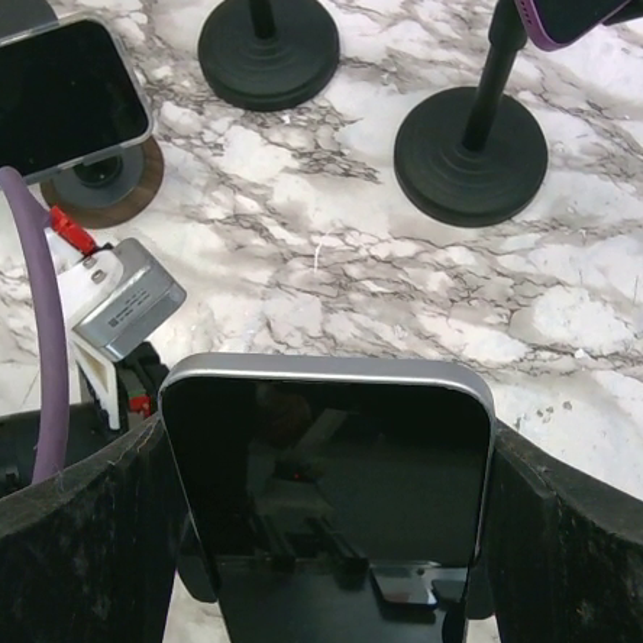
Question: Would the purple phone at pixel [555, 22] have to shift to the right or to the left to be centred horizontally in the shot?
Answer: Left

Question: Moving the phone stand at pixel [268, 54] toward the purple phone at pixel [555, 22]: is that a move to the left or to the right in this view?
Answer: Right

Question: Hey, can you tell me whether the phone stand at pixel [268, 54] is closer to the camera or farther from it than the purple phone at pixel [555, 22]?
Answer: Farther

